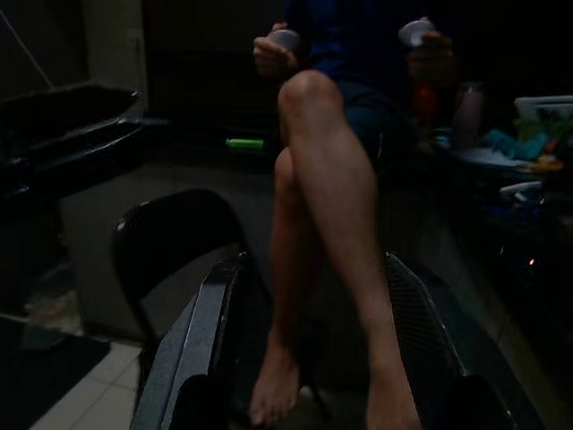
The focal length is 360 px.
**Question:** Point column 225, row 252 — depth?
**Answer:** I'd estimate 1164 millimeters.

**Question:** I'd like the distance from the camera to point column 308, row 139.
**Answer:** About 631 millimeters from the camera.

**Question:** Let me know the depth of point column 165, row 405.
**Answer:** About 63 millimeters.

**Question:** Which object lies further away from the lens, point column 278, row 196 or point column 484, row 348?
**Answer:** The farther one is point column 278, row 196.

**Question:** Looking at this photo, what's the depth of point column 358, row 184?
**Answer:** Approximately 606 millimeters.

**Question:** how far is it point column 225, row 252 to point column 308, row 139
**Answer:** Straight line: 637 millimeters.

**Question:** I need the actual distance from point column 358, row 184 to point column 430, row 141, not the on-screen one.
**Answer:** Close to 624 millimeters.

